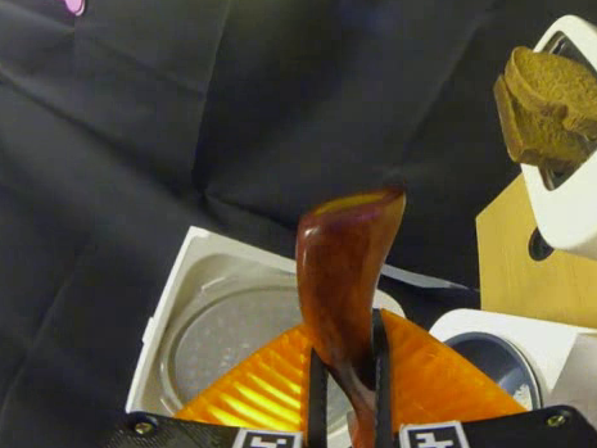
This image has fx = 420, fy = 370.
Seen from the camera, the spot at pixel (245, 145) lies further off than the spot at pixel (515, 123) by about 0.490 metres.
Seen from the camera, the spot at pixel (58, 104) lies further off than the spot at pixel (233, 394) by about 0.748 metres.
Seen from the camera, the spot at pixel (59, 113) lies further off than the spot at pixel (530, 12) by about 0.433 metres.
